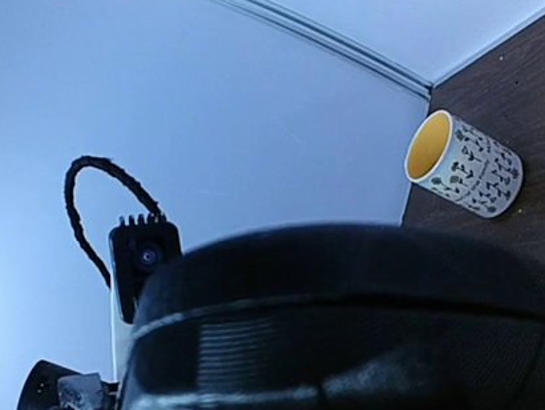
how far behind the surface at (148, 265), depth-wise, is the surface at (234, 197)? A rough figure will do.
That's about 0.51 meters.
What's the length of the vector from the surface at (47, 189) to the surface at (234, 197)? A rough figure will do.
roughly 0.30 meters
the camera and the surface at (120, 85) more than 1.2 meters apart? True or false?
false
